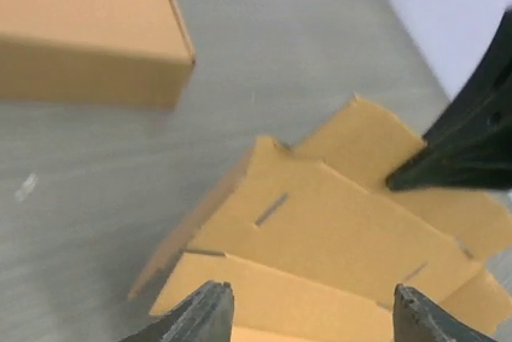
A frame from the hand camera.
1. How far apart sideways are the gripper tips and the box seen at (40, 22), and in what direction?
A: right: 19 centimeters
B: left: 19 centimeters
B
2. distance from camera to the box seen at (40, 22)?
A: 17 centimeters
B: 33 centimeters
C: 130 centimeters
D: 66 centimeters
B
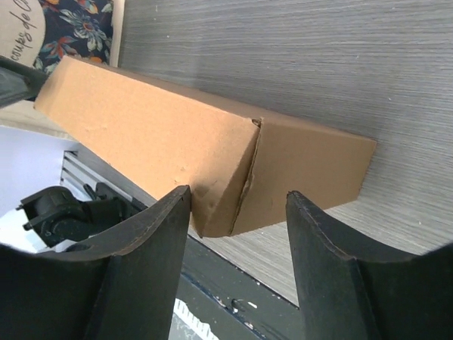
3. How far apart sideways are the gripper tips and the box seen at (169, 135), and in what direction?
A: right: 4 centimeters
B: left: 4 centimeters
B
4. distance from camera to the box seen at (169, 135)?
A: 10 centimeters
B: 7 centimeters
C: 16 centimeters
C
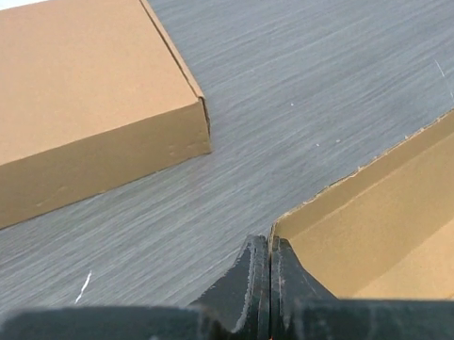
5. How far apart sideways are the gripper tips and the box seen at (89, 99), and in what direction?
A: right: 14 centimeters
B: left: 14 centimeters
B
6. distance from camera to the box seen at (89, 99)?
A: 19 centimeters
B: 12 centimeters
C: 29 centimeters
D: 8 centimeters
C
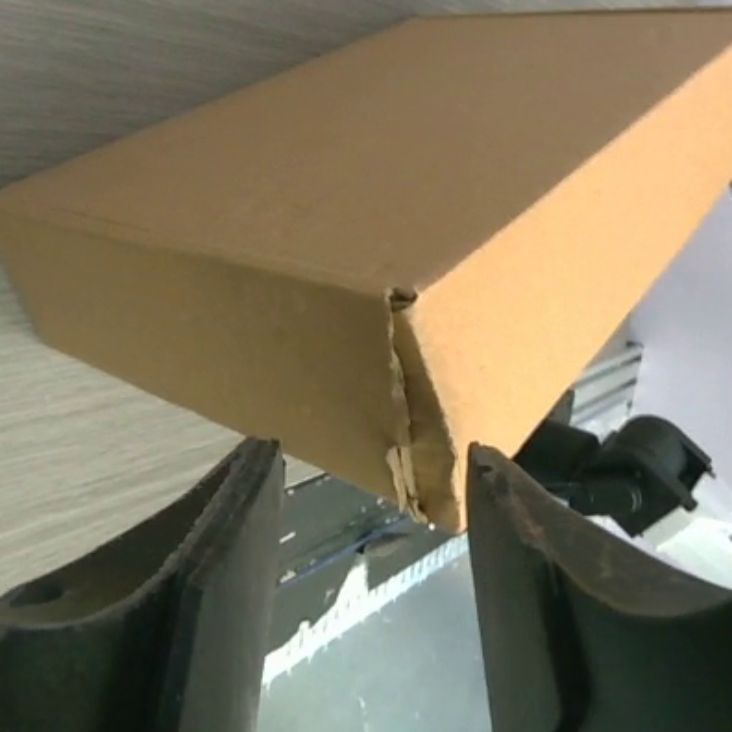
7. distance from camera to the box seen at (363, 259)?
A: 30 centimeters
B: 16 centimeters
B
